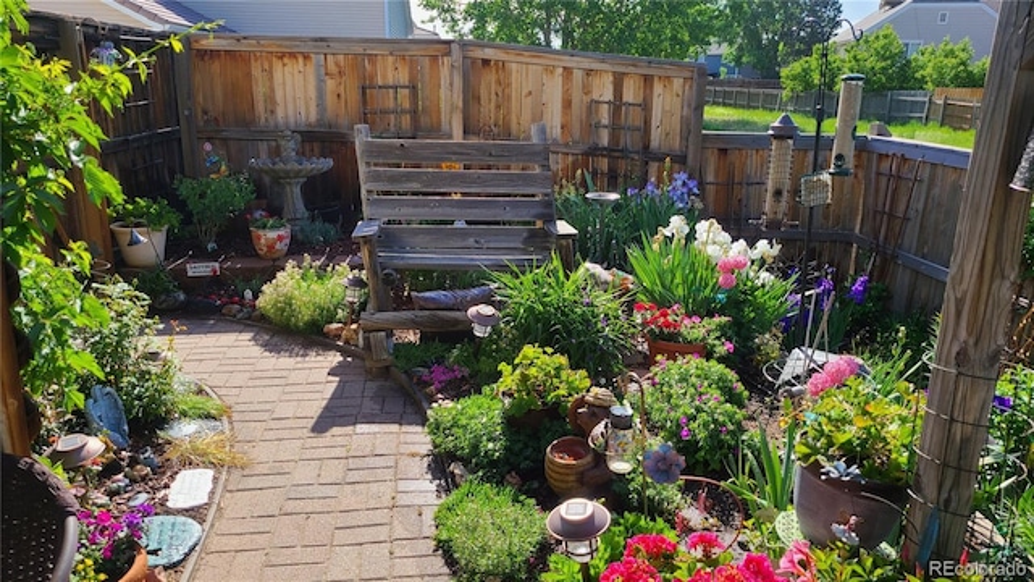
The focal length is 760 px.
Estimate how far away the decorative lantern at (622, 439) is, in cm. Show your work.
Endpoints: (620, 404), (619, 474)
True size ~ 26.7 cm
Size in pixels = sqrt((620 - 619)**2 + (474 - 404)**2) = 70 px
Depth = focal length * true size / size in pixels = 760 * 26.7 / 70 = 289.9 cm
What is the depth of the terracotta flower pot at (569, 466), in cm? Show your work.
Endpoints: (569, 435), (569, 497)
True size ~ 25.1 cm
Size in pixels = 497 - 435 = 62 px
Depth = focal length * true size / size in pixels = 760 * 25.1 / 62 = 307.7 cm
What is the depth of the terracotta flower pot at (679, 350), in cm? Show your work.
Endpoints: (648, 353), (704, 344)
True size ~ 31.4 cm
Size in pixels = sqrt((704 - 648)**2 + (353 - 344)**2) = 57 px
Depth = focal length * true size / size in pixels = 760 * 31.4 / 57 = 418.7 cm
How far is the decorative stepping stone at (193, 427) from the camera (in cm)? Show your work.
Endpoints: (163, 430), (225, 429)
True size ~ 31.2 cm
Size in pixels = sqrt((225 - 163)**2 + (430 - 429)**2) = 62 px
Depth = focal length * true size / size in pixels = 760 * 31.2 / 62 = 382.5 cm
